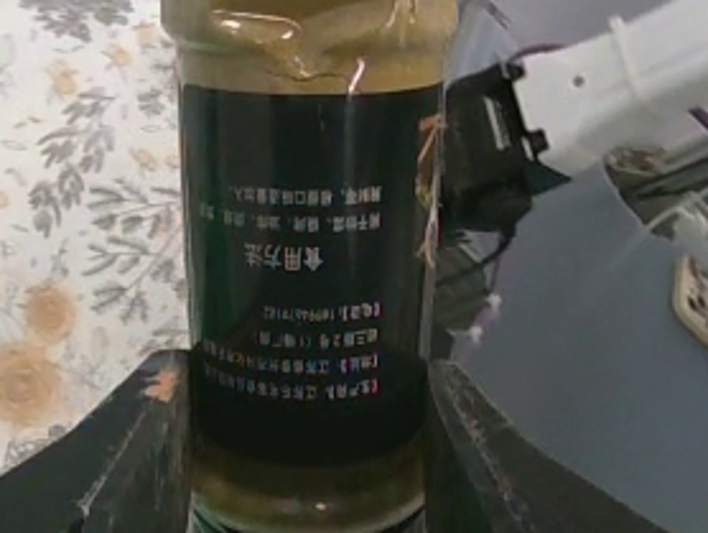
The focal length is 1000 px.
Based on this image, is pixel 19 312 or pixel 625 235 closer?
pixel 19 312

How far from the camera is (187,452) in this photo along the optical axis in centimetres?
13.3

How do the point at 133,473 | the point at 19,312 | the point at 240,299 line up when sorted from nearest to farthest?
the point at 133,473 → the point at 240,299 → the point at 19,312

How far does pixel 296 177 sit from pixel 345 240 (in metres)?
0.01

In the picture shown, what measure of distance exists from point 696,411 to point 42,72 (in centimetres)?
62.6

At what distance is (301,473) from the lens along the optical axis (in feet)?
0.44

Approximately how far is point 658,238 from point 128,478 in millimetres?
913

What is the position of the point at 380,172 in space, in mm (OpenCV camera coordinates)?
(3, -12, 123)

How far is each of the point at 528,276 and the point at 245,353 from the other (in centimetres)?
67.7

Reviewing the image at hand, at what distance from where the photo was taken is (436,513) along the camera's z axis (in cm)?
11.9

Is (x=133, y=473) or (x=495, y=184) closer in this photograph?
(x=133, y=473)

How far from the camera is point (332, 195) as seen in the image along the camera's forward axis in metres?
0.12

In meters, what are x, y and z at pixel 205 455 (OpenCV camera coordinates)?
(-0.021, 0.026, 0.140)

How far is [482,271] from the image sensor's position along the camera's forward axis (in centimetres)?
73.5

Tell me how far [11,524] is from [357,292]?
56 mm

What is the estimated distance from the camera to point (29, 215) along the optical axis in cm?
51.2

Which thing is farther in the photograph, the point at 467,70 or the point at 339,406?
the point at 467,70

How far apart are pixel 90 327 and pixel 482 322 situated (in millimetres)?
313

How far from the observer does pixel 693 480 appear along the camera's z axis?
841 millimetres

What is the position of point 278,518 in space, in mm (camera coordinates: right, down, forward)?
(-10, 34, 137)

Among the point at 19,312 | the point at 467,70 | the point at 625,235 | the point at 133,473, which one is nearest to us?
the point at 133,473

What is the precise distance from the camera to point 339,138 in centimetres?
11.9

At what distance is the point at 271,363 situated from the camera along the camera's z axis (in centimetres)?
13.0
